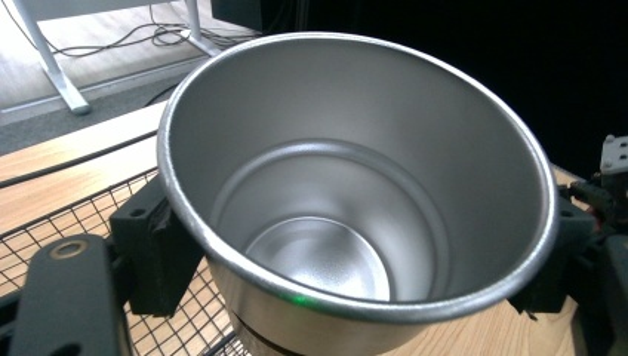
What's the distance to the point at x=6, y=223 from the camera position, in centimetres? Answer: 29.7
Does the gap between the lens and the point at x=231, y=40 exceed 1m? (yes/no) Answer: yes
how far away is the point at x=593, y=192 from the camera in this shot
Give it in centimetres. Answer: 31.8
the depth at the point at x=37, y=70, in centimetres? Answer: 165.1
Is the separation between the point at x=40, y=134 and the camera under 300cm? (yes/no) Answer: yes
